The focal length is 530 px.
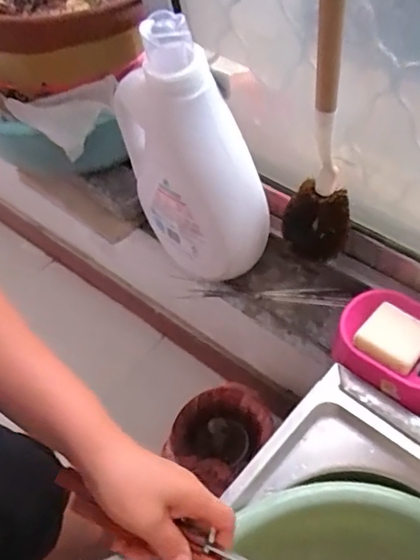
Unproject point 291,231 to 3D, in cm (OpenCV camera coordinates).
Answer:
(10.4, -5.6, 64.7)

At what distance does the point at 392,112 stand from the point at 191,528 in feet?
1.855

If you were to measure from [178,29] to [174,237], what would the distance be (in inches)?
9.98

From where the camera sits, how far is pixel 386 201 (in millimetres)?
794

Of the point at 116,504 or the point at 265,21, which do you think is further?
the point at 265,21

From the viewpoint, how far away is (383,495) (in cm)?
50.6

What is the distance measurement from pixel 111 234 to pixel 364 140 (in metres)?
0.398

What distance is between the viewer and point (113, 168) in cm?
82.4

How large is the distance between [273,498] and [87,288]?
4.027ft

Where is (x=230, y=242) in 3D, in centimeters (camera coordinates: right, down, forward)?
(2.9, -4.1, 64.3)

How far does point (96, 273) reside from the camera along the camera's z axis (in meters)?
1.578

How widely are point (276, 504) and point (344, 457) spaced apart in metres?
0.092

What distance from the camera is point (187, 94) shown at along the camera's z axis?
0.540 m

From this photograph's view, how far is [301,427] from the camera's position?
55.8 cm

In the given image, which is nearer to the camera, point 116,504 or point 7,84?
point 116,504

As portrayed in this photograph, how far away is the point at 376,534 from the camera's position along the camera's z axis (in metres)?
0.516

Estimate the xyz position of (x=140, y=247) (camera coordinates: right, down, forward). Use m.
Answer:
(-0.152, -0.069, 1.311)

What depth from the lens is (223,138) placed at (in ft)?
1.907

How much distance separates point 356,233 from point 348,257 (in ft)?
0.152

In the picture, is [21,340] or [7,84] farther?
[7,84]

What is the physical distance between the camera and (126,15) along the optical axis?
0.709 meters
